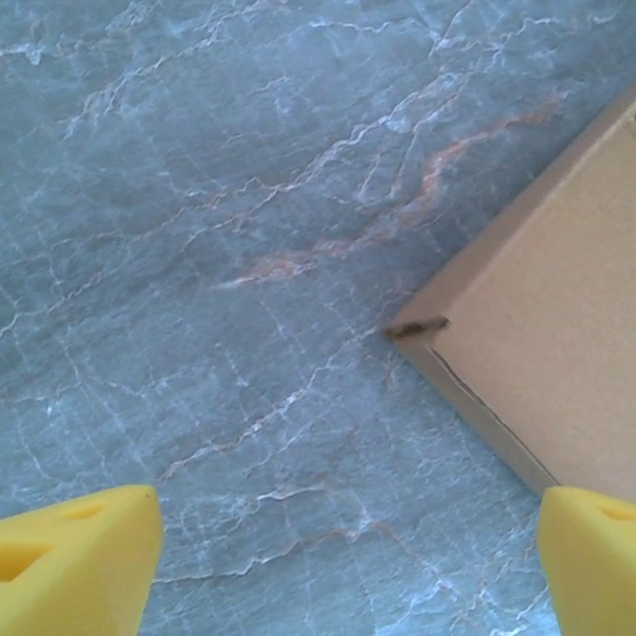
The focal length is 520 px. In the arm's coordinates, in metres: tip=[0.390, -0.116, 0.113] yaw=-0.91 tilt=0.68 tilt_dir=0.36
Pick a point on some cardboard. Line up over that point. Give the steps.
Cardboard: at (596, 331)
Where the gripper would land: (288, 466)
Offset right in the image ~ 0.130 m
Offset up in the image ~ 0.051 m
Image right, in the arm's axes = (cos(yaw), sin(yaw)) = (cos(-0.91), sin(-0.91)) = (0.614, -0.790)
Image up, in the arm's axes = (-sin(yaw), cos(yaw)) = (0.790, 0.614)
Move = offset right * image right + offset up * image up = 0.130 * (0.614, -0.790) + 0.051 * (0.790, 0.614) = (0.120, -0.071) m
New position = tip + move = (0.390, -0.116) + (0.120, -0.071) = (0.510, -0.187) m
Distance to move = sqrt(0.120**2 + (-0.071)**2) = 0.139 m
Already lined up (within 0.02 m)? 0.139 >= 0.02, so no
